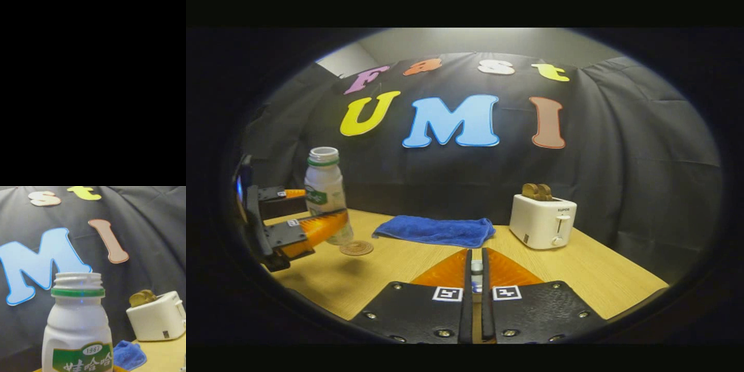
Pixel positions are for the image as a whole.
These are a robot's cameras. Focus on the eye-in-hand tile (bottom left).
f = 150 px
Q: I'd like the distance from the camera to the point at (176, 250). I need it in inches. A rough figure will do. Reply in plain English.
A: The point at (176, 250) has a depth from the camera of 27 in.
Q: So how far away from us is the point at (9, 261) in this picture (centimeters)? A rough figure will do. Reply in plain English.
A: The camera sees the point at (9, 261) at a depth of 51 cm.
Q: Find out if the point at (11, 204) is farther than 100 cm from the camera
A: no
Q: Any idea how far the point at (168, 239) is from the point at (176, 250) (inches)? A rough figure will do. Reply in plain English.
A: The straight-line distance between the point at (168, 239) and the point at (176, 250) is 3 in.
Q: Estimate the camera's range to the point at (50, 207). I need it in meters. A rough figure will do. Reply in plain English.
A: The point at (50, 207) appears at a camera distance of 0.70 m.
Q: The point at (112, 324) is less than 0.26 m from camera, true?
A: no
